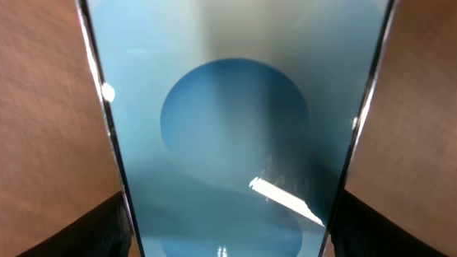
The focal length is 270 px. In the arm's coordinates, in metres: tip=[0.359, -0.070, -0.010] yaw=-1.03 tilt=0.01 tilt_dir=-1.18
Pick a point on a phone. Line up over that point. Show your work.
Phone: pixel (235, 44)
Going straight down, the gripper lands at: (229, 204)
Gap right in the image: about 0.001 m
Gap up in the image: about 0.059 m
Image right, in the arm's axes = (cos(yaw), sin(yaw)) = (cos(-1.03), sin(-1.03)) = (0.515, -0.857)
Image up, in the arm's axes = (-sin(yaw), cos(yaw)) = (0.857, 0.515)
Move = gap right * image right + gap up * image up = 0.001 * (0.515, -0.857) + 0.059 * (0.857, 0.515) = (0.051, 0.030) m
Target = tip + move = (0.359, -0.070) + (0.051, 0.030) = (0.410, -0.040) m
Distance to move = sqrt(0.051^2 + 0.030^2) = 0.059 m
Lined up to begin with (within 0.02 m)? 0.059 >= 0.02, so no
